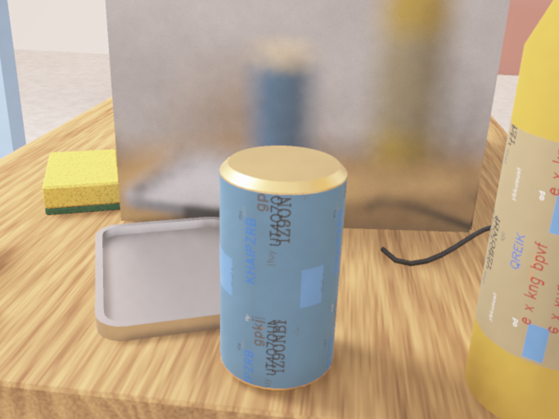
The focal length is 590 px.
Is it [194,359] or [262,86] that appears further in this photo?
[262,86]

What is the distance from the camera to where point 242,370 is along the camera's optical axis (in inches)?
12.73

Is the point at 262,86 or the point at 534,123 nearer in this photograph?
the point at 534,123

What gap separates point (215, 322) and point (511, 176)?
19.8 centimetres

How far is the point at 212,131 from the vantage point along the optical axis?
49.1cm

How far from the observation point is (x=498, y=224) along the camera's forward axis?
29.6 cm

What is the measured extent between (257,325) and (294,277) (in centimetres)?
3.5

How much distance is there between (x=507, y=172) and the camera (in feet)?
0.94

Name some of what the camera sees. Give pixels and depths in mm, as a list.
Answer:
- sponge [81, 182]: 530 mm
- can [280, 263]: 291 mm
- tray [157, 278]: 428 mm

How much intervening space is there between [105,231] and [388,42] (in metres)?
0.27

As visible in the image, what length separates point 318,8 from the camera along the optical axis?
1.484ft

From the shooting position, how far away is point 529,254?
277 mm

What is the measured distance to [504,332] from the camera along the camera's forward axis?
299mm

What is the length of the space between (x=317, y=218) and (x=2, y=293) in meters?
0.25

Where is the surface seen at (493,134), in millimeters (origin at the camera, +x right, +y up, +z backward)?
(301, 105, -830)

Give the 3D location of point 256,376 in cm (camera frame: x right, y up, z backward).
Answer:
(-1.2, -8.9, -32.0)

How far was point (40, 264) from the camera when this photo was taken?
17.59 inches
